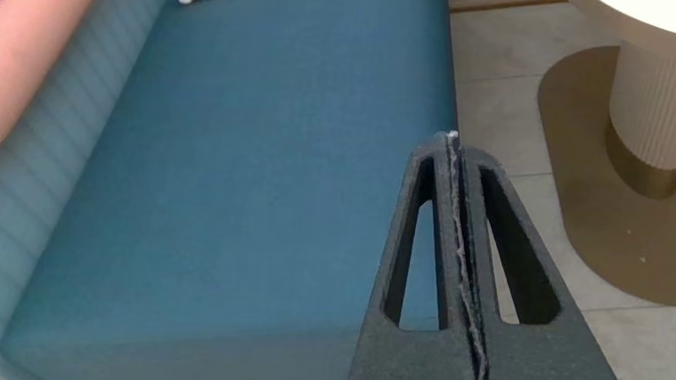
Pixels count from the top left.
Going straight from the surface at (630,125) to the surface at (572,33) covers 20 in.
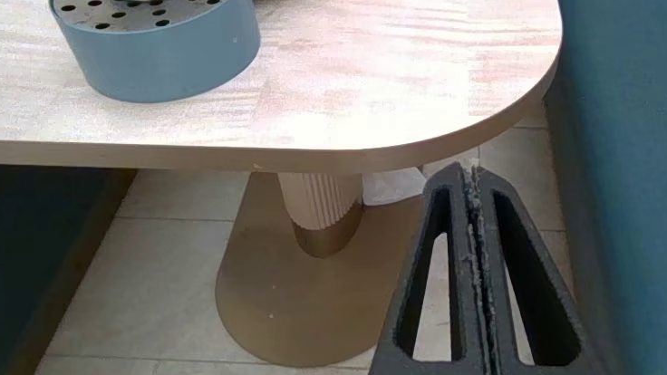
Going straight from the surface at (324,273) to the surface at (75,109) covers 32 in.
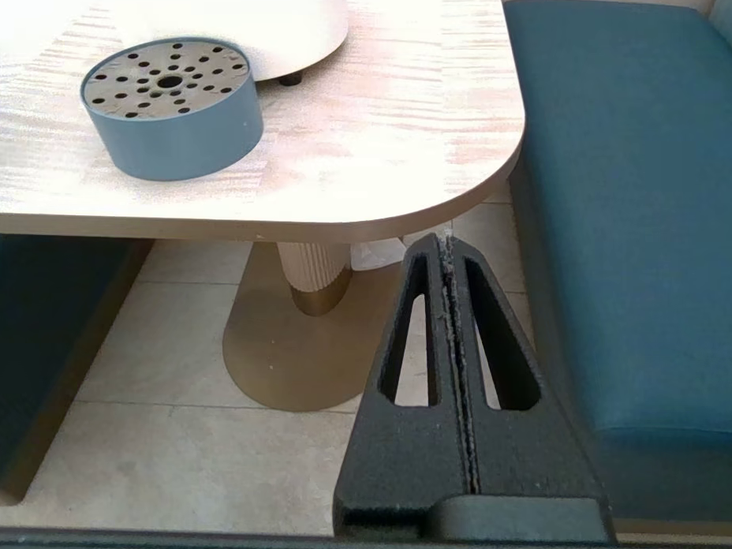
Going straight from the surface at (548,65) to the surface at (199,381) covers 39 in.
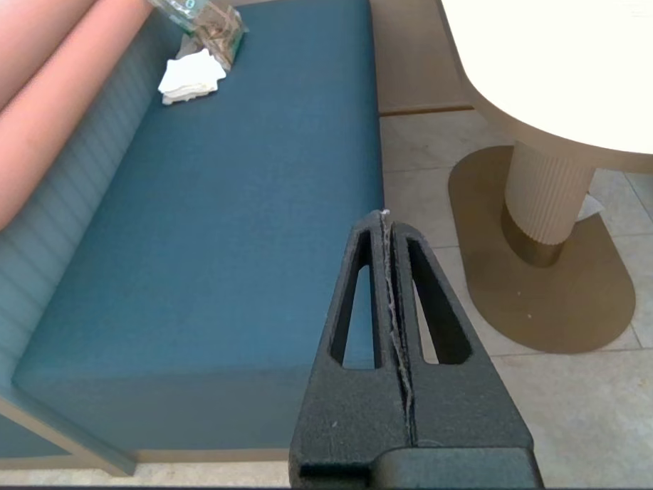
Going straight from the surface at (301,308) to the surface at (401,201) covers 32 in.
